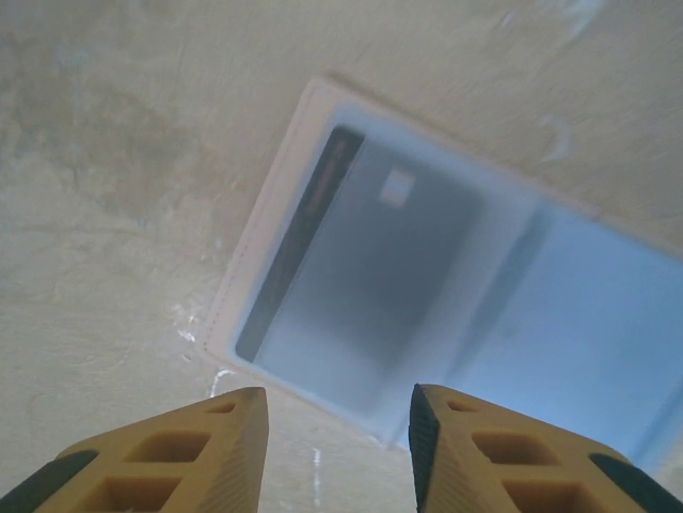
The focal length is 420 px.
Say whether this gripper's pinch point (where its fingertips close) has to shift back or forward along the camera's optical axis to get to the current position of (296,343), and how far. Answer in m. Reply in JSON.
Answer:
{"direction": "forward", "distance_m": 0.059}

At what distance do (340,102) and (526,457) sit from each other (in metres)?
0.115

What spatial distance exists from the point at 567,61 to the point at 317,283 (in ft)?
0.354

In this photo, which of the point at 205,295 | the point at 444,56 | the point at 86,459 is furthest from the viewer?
the point at 205,295

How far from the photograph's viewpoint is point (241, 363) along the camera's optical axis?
157mm

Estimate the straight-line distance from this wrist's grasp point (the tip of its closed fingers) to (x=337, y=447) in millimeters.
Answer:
72

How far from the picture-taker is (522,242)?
0.138 meters

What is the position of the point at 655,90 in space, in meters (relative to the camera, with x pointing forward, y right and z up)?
(0.128, 0.098, 0.050)

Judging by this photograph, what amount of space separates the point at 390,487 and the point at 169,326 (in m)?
0.102

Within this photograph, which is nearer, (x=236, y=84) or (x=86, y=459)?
(x=86, y=459)

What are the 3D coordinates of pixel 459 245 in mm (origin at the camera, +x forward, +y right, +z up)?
(141, 40, 3)

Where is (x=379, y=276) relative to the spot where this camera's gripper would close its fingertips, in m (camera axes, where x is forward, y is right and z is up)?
(0.052, 0.013, 0.026)

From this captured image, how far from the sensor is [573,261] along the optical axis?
136 millimetres

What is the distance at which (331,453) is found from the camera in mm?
156

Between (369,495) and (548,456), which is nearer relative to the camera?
(548,456)

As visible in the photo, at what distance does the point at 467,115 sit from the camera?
0.447 ft

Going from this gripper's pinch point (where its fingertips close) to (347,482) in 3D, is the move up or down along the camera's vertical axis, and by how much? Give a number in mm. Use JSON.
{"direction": "down", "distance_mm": 51}

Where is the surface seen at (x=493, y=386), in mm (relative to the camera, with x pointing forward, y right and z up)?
(145, 53, -46)

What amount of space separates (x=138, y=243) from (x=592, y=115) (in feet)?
0.532

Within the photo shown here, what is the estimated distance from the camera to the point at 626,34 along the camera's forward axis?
0.419 ft

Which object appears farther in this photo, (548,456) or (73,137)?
(73,137)

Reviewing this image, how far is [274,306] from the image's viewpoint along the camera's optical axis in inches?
6.00

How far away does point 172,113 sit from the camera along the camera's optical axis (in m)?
0.149

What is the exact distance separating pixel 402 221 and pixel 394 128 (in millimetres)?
31

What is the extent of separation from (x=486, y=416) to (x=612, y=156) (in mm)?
102

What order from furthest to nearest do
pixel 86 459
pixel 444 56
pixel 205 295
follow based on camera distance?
pixel 205 295 → pixel 444 56 → pixel 86 459

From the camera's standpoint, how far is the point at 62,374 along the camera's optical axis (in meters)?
0.167
